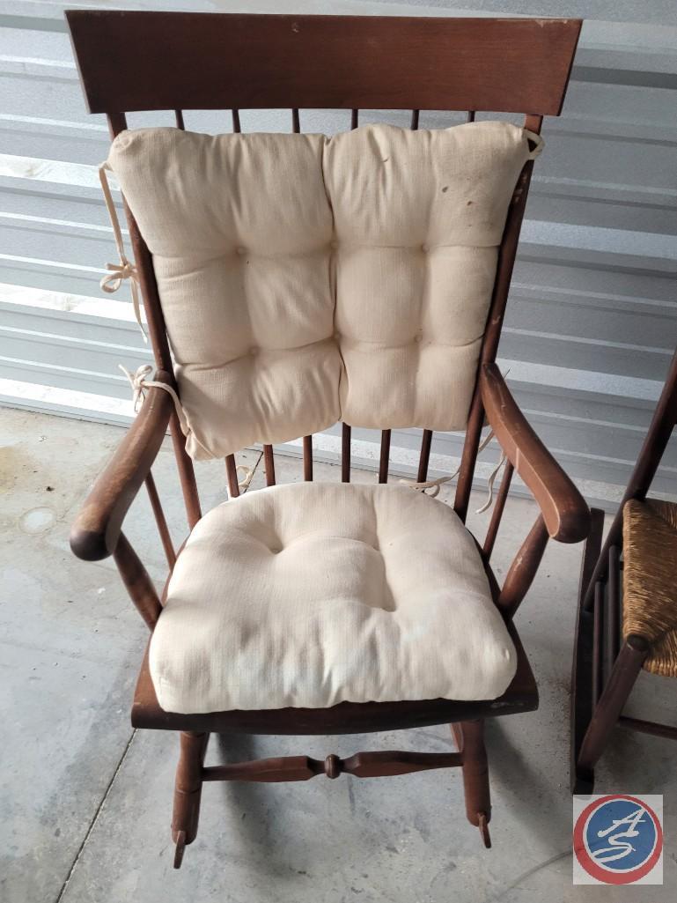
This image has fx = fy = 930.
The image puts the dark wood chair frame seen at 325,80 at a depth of 111 cm.
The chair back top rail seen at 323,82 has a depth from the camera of 111 cm.
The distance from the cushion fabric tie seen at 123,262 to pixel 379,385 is 36 cm.
